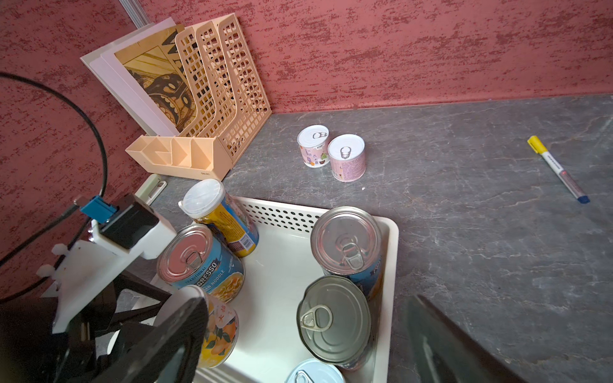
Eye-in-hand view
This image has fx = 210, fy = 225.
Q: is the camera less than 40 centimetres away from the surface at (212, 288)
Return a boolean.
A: true
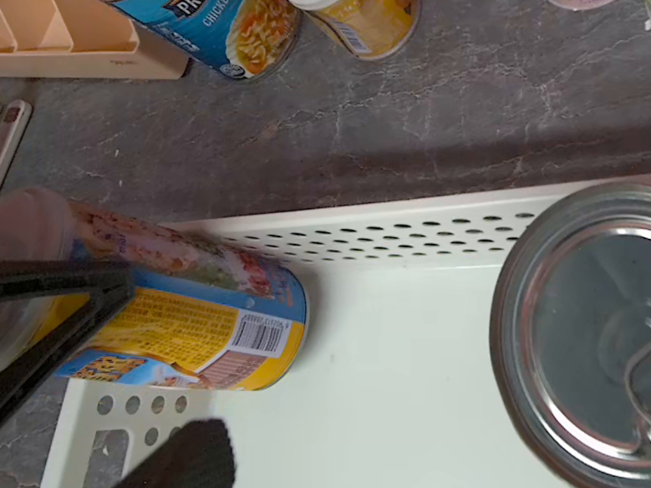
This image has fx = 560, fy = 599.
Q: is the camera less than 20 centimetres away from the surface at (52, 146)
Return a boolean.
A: false
